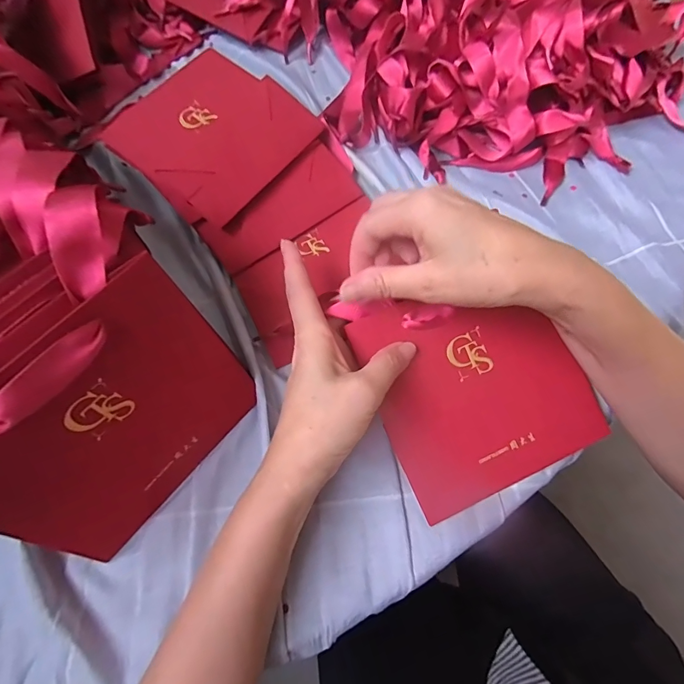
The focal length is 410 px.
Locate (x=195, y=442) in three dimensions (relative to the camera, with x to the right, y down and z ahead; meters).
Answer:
(-0.096, 0.066, 0.266)

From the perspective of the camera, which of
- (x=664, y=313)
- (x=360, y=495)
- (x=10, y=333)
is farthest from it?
(x=664, y=313)

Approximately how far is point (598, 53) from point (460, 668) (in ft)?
2.141

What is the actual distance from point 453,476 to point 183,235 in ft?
0.957

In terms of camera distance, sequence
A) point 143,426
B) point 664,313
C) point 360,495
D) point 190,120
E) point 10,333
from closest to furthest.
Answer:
point 10,333 → point 143,426 → point 360,495 → point 664,313 → point 190,120

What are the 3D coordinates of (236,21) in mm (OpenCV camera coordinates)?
(-122, -369, 468)

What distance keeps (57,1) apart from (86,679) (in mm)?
572

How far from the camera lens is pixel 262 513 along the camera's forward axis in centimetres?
21.1

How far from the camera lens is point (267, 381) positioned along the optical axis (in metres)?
0.295

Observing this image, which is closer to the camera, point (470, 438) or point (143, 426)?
point (143, 426)

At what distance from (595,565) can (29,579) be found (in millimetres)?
595

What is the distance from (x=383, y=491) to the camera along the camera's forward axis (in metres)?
0.269

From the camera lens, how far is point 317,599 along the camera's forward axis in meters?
0.244

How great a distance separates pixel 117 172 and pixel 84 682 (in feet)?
1.280

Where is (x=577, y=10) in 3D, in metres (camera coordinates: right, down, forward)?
(0.196, -0.277, 0.340)

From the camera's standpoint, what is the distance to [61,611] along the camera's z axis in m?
0.232

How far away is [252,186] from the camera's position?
1.162ft

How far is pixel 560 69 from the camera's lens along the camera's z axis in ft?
1.202

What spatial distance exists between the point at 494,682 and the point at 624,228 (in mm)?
378

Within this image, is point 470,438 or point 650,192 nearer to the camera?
point 470,438

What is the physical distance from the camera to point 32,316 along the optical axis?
19.2 centimetres

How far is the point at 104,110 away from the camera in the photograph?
0.436 metres

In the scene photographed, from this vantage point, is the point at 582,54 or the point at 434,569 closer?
the point at 434,569
